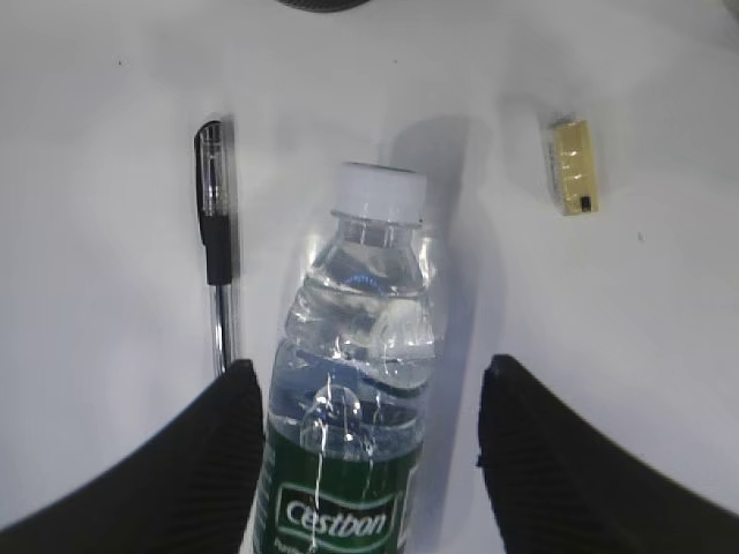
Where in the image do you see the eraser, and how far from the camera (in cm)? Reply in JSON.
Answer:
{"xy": [574, 167], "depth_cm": 19.6}

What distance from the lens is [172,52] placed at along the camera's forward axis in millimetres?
241

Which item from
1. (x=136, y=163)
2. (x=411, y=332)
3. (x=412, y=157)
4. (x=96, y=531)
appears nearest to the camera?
(x=96, y=531)

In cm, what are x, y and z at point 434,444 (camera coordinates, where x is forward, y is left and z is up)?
(24.6, -2.7, -8.2)

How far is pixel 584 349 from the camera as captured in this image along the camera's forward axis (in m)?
0.226

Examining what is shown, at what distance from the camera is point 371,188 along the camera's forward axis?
0.629 ft

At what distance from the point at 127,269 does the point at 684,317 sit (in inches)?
9.28

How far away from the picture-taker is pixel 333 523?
19.5 centimetres

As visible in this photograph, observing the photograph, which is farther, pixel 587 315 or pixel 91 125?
pixel 91 125

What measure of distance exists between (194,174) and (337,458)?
0.135 meters

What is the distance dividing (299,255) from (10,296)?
5.89 inches

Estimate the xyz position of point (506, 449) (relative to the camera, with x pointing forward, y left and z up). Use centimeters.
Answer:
(10.0, -2.4, -3.4)

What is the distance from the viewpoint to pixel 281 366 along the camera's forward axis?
20.5 centimetres

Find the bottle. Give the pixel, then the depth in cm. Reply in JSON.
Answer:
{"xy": [352, 404], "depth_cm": 19.3}

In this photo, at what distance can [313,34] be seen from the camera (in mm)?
228

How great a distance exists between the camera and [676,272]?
8.45 inches

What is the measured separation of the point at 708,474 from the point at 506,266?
0.370 feet

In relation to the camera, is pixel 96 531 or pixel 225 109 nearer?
pixel 96 531

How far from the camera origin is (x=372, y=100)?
0.747 ft
